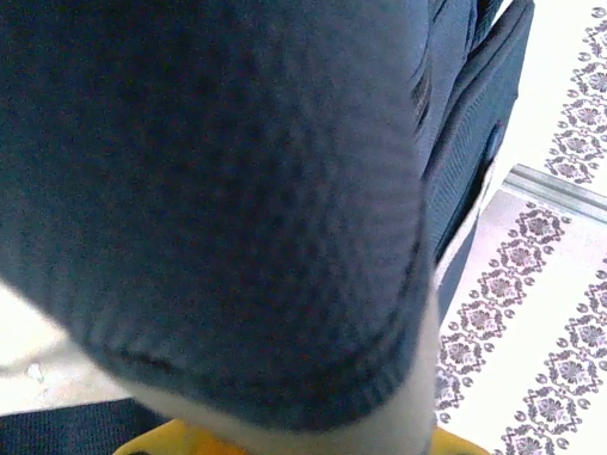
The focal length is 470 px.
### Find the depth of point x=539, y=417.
62.0 cm.

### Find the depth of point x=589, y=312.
66.7 cm.

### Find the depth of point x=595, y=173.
68.1 cm.

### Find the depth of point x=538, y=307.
68.7 cm.

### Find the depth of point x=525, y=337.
67.1 cm.

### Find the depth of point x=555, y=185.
74.1 cm.

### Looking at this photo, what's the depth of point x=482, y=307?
70.7 cm.

